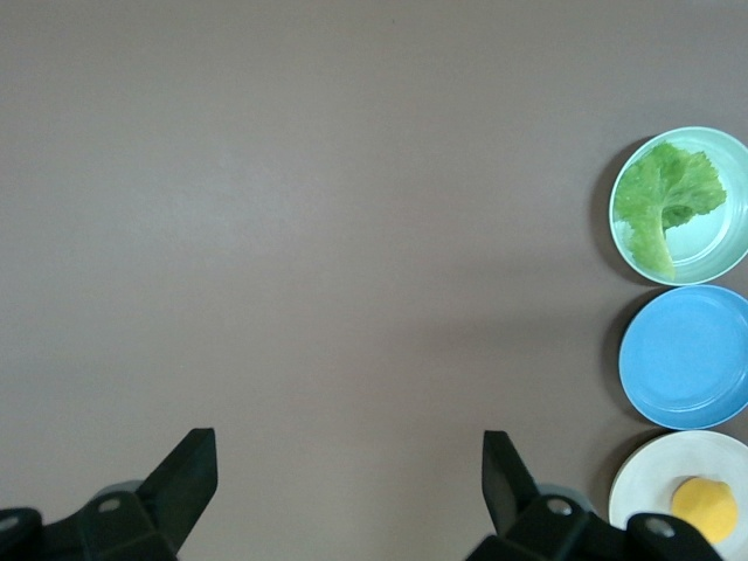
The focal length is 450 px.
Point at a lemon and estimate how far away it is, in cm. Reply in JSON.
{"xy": [705, 507], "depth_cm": 60.5}
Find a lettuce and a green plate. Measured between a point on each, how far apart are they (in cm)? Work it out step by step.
Lettuce: at (669, 193), depth ≈ 56.9 cm
Green plate: at (725, 251), depth ≈ 58.8 cm
Offset across the image ≈ 11.3 cm
Depth offset = 58.8 − 56.9 = 1.9 cm
Distance = √(offset across the image² + depth offset²) = √(11.3² + 1.9²) = 11.5 cm
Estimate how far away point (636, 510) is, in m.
0.629
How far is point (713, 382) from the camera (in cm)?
61.5
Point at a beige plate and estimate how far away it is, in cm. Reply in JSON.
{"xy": [643, 485], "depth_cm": 62.4}
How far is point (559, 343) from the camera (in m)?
0.615
